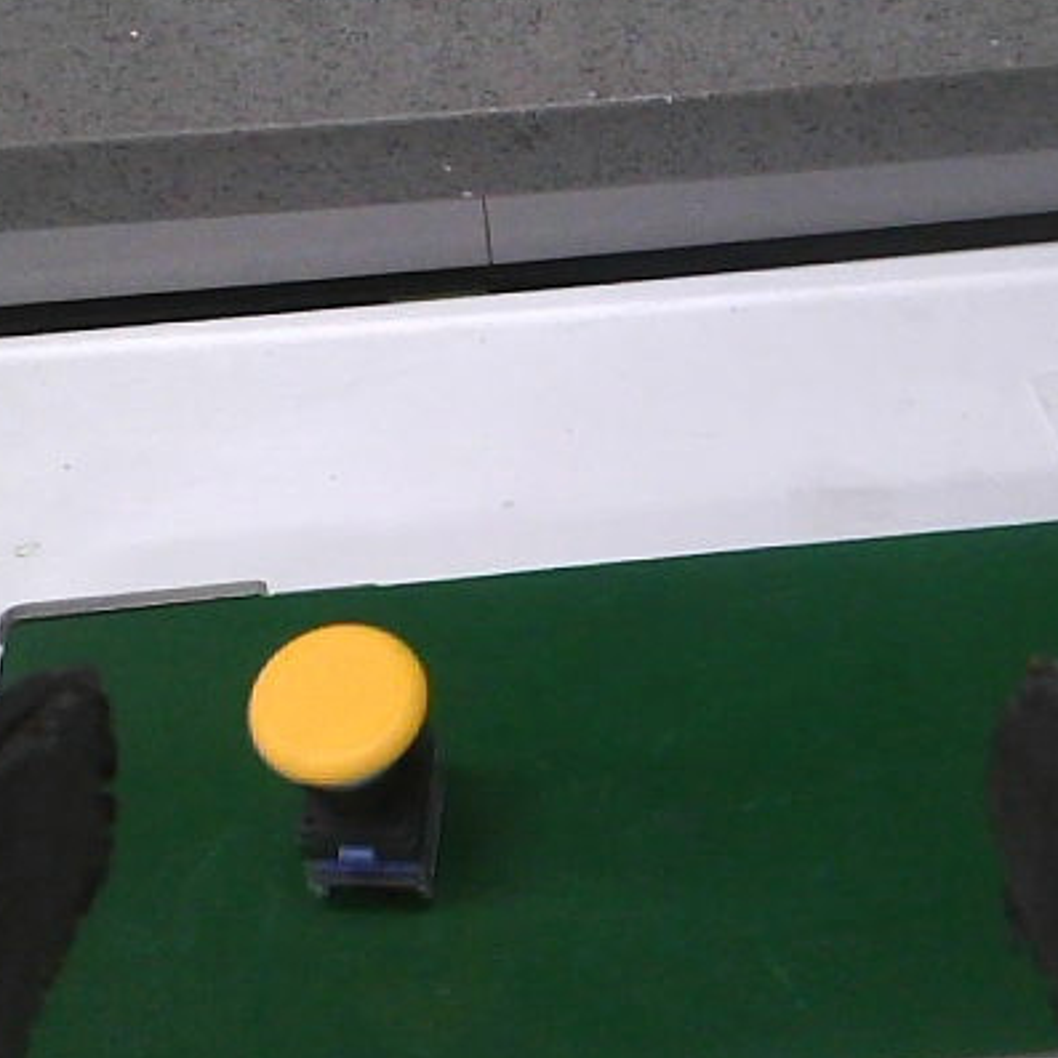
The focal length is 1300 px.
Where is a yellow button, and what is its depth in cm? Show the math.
Position in the image: (339, 694)
Endpoints: (275, 767), (401, 641)
Size in the image = sqrt((401 - 275)^2 + (767 - 641)^2) = 178 px
True size ≈ 3.8 cm
Depth = focal length * true size / size in the image = 1300 * 3.8 / 178 = 27.8 cm
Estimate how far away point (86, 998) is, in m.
0.32
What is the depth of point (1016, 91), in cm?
50.5
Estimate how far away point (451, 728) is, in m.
0.36
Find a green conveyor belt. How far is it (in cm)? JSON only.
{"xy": [720, 862], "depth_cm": 32.9}
